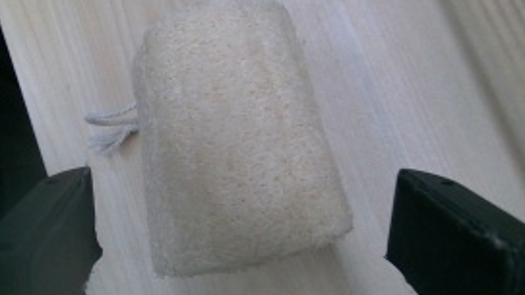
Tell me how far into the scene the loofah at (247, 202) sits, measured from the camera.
11.5 cm
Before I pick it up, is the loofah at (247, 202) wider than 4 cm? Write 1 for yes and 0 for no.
1
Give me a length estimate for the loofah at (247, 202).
7.8 cm
